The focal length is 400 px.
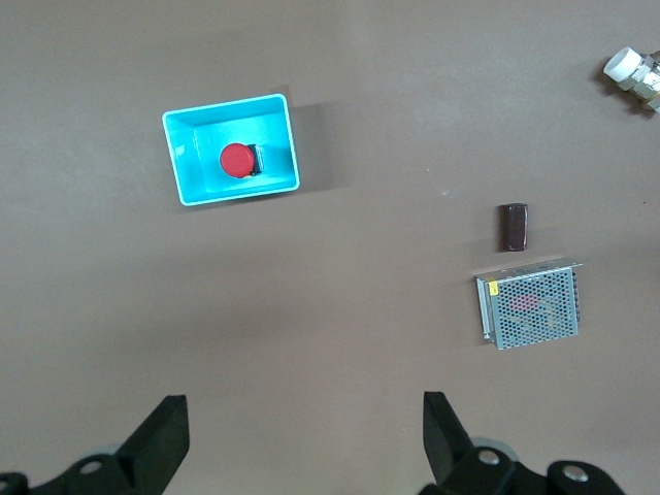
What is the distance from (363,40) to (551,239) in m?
0.361

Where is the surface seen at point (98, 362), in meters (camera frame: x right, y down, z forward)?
(-0.351, 0.166, 0.593)

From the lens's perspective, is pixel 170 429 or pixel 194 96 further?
pixel 194 96

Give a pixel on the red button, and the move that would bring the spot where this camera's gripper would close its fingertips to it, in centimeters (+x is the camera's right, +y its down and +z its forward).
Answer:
(237, 160), offset (-9.7, -16.5, 28.6)

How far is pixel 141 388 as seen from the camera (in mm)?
601

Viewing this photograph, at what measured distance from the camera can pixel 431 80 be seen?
50.2 cm

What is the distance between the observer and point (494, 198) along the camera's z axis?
20.95 inches

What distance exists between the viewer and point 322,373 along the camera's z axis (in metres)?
0.591

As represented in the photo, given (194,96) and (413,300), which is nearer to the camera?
(194,96)

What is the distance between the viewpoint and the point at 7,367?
23.53 inches

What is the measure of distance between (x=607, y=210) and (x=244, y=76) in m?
0.511

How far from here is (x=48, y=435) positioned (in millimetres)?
622

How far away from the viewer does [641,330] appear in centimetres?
56.8

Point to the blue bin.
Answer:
(284, 134)

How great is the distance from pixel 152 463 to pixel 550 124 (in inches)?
22.13

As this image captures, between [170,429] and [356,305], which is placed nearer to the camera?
[170,429]

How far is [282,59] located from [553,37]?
337 mm

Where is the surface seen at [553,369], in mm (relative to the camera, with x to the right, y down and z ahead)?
(324, 173, 584)

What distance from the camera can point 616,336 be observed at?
0.571 meters
